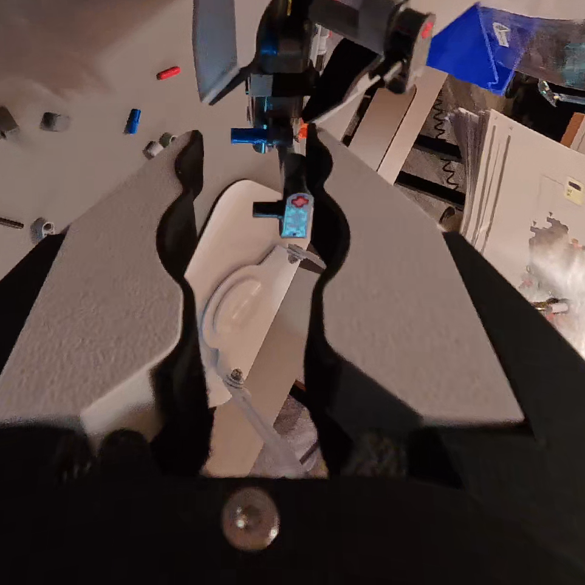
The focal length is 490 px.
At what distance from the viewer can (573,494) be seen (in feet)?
0.213

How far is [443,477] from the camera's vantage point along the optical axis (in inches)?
2.71

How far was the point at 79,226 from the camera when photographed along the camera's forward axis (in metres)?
0.090

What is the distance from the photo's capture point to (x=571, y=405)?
0.073 metres

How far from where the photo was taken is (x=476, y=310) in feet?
0.272

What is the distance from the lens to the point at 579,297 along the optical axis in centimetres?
36.3

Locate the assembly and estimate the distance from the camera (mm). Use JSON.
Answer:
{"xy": [278, 78], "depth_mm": 132}

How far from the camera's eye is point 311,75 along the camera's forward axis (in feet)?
0.442
